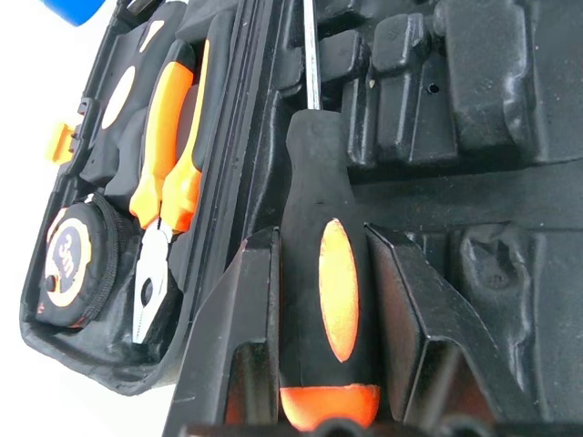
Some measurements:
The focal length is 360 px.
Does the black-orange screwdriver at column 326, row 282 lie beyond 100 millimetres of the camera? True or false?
false
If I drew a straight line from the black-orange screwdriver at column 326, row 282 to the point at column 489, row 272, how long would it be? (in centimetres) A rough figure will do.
4 centimetres
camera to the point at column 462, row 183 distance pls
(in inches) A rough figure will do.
4 inches
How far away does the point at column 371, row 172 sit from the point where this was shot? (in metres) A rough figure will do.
0.11 metres
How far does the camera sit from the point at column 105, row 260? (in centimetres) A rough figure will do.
16 centimetres
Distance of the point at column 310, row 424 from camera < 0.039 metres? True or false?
false
